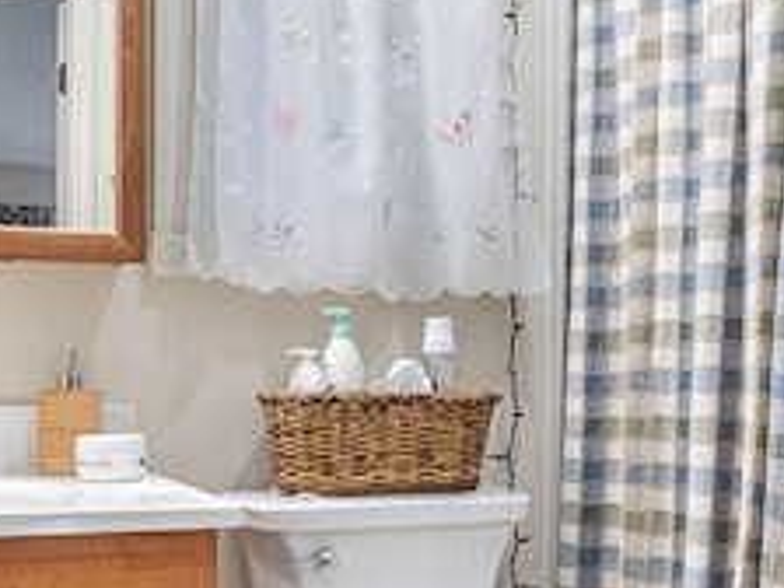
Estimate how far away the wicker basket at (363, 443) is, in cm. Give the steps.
Edges: (267, 443), (488, 443)
True size ~ 34.3 cm
Apparent size = 488 - 267 = 221 px
Focal length ~ 1090 px
Depth = focal length * true size / apparent size = 1090 * 34.3 / 221 = 169.2 cm
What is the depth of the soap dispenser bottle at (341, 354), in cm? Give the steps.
Edges: (331, 307), (348, 391)
True size ~ 14.0 cm
Apparent size = sqrt((348 - 331)**2 + (391 - 307)**2) = 86 px
Depth = focal length * true size / apparent size = 1090 * 14.0 / 86 = 177.4 cm
